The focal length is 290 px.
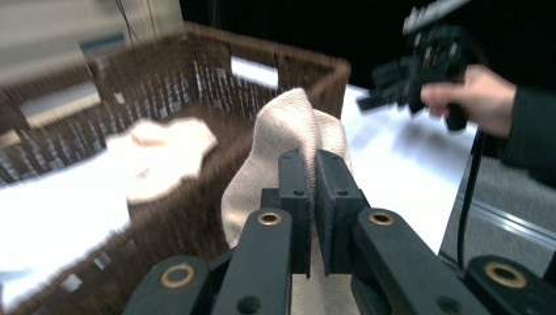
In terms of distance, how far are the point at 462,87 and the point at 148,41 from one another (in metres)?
0.399

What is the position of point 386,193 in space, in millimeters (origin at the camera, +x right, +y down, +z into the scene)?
(131, 44, 345)

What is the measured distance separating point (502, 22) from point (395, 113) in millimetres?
824

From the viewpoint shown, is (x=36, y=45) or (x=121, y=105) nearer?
(x=121, y=105)

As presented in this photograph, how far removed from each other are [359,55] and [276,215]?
1.387 m

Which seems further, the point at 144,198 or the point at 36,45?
the point at 36,45

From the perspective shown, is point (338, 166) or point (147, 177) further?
point (147, 177)

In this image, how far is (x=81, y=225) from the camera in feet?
0.796

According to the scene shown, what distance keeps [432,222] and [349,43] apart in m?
1.179

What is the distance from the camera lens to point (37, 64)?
4.088ft

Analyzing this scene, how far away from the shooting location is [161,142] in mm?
346

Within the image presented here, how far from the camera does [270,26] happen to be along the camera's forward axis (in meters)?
1.541

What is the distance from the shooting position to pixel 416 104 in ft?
1.177

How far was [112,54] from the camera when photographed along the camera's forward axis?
13.60 inches

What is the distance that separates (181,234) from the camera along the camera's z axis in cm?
17.8

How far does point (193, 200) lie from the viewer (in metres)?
0.174

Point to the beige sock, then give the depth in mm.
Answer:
(295,124), 114 mm

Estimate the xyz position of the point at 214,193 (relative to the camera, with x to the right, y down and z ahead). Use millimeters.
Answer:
(-43, 24, 189)
